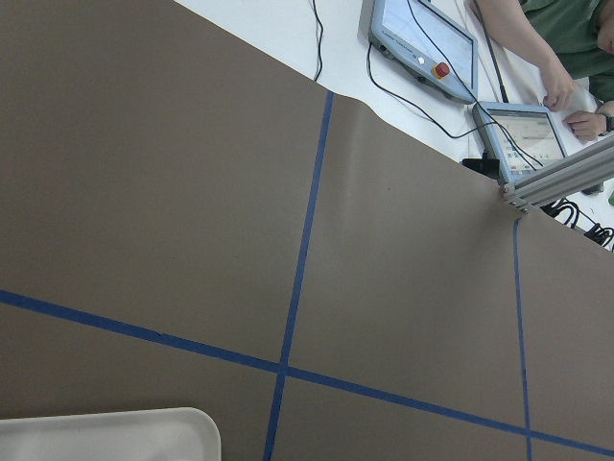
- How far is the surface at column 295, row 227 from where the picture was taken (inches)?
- 21.2 inches
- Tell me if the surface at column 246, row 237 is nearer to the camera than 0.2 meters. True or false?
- False
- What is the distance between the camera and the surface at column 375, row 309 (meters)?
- 0.561 meters
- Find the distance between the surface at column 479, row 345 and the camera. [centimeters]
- 63.7 centimeters
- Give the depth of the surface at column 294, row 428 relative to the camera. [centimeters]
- 45.7 centimeters
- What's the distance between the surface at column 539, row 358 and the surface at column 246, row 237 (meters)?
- 0.512 meters
